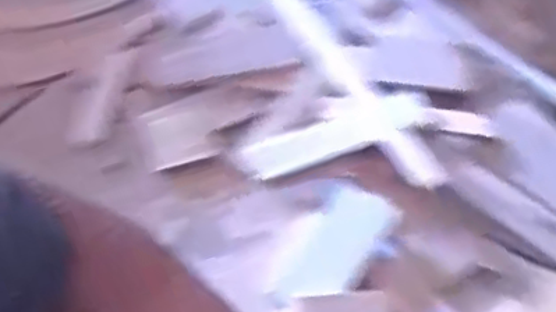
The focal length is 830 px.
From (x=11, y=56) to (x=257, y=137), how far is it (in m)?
0.500

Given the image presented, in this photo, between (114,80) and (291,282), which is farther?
(114,80)

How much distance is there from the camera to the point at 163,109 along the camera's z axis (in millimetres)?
1587

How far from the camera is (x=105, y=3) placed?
5.356 feet

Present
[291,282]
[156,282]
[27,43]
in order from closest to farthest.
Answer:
[156,282]
[291,282]
[27,43]

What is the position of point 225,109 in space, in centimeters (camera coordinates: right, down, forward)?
(-10.0, -8.7, 156.3)

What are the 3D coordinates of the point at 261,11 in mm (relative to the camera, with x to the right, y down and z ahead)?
(-34, -290, 1688)

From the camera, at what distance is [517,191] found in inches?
58.27

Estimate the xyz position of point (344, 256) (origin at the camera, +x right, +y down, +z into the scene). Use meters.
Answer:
(0.116, 0.175, 1.442)

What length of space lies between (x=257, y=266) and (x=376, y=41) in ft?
1.741

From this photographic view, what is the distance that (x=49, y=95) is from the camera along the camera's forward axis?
5.231 feet

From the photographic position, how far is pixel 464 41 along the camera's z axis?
163.9cm

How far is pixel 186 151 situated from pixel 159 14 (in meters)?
0.301

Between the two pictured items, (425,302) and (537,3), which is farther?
(537,3)

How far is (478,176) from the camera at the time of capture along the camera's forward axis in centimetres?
150.7

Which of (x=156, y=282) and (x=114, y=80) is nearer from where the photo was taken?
(x=156, y=282)

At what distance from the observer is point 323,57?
1663mm

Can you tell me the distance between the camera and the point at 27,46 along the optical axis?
1.591 metres

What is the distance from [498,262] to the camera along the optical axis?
1.493 metres

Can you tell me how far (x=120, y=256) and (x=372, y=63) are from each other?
52.01 inches

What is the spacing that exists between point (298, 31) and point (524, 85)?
0.451m

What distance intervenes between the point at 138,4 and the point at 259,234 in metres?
0.521

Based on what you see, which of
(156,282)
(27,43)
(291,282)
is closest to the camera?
(156,282)
